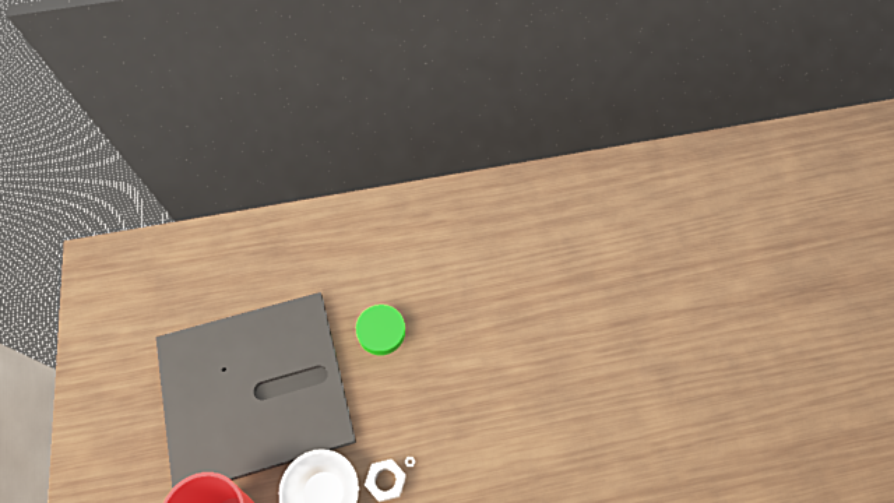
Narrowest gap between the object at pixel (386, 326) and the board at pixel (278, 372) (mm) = 31
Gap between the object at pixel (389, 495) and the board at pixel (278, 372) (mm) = 34
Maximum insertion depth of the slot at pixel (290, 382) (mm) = 10
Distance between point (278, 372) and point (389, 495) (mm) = 194
